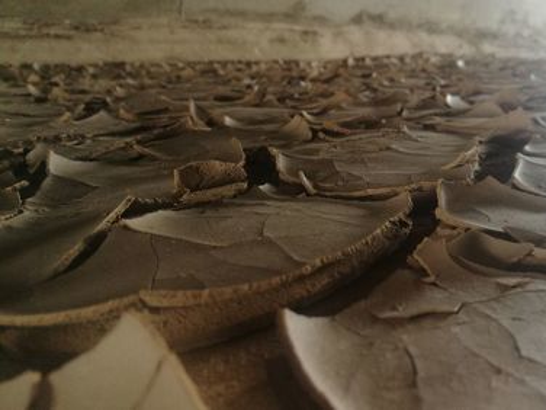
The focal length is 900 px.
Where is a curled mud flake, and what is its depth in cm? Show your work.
Location: (208, 175)
Endpoints: (174, 179), (244, 172)
Span in pixels = sqrt((244 - 174)^2 + (179 - 172)^2) = 70 px
Actual span: about 5.5 cm
Distance from the camera = focal length * actual span / span in pixels = 900 * 5.5 / 70 = 70.7 cm
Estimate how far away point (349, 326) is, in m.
0.53
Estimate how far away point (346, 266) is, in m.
0.57
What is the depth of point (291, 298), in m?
0.54
